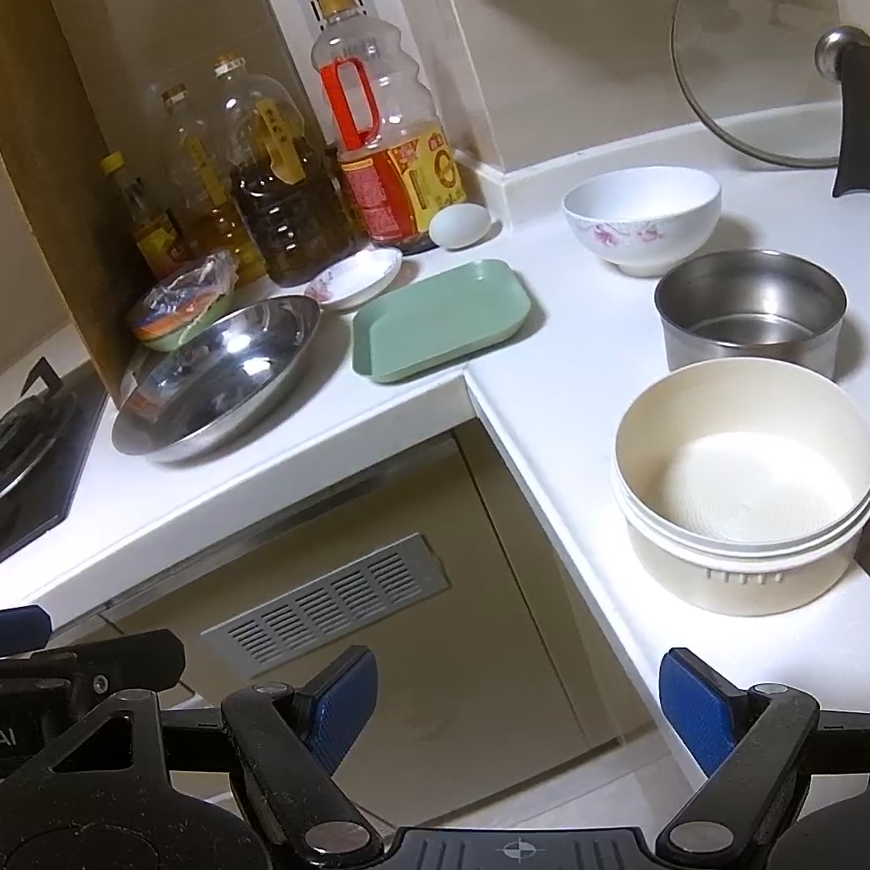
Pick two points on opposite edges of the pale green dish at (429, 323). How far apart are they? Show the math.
Actual span ≈ 14.4 cm
Edge pixels: (352, 352), (524, 287)
Span in the image = √((524 − 352)² + (352 − 287)²) = 184 px
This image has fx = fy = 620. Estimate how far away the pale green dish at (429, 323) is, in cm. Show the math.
Depth = focal length × actual span / span in the image = 620 × 14.4 / 184 = 48.5 cm
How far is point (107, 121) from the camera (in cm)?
59.3
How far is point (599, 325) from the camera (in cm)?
42.2
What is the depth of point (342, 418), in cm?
42.2
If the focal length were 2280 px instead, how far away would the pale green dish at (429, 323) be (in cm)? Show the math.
Depth = focal length × actual span / span in the image = 2280 × 14.4 / 184 = 178.4 cm
